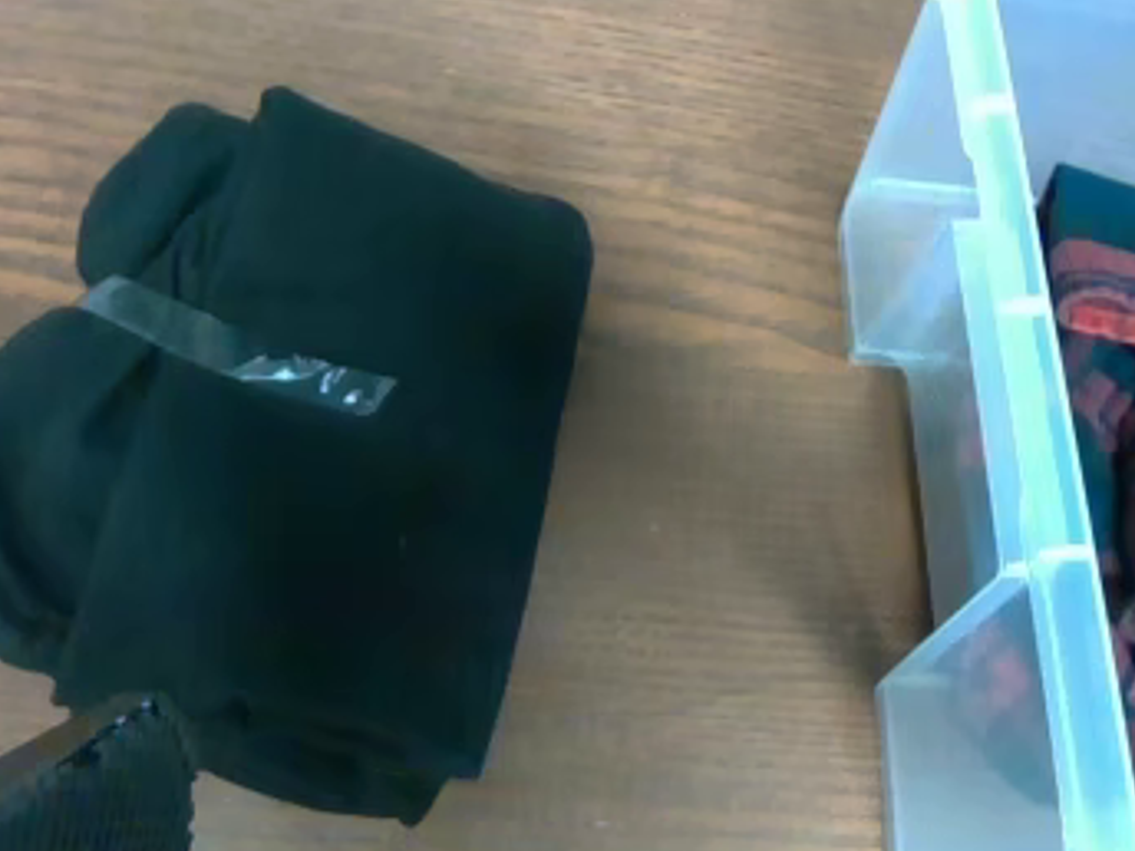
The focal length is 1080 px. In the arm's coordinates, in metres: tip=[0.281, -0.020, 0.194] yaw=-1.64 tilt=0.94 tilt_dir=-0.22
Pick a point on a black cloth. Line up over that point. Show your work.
Black cloth: at (212, 542)
Where the gripper would land: (505, 847)
Offset right in the picture ≈ -0.074 m
Offset up in the picture ≈ 0.059 m
Picture right, in the arm's axes = (cos(yaw), sin(yaw)) = (cos(-1.64), sin(-1.64)) = (-0.069, -0.998)
Picture up, in the arm's axes = (-sin(yaw), cos(yaw)) = (0.998, -0.069)
Move = offset right × picture right + offset up × picture up = -0.074 × (-0.069, -0.998) + 0.059 × (0.998, -0.069) = (0.064, 0.070) m
Goal = tip + move = (0.281, -0.020) + (0.064, 0.070) = (0.345, 0.050) m
Distance to move = √(0.064² + 0.070²) = 0.095 m
Lined up before the move (within 0.02 m)? 0.095 ≥ 0.02, so no
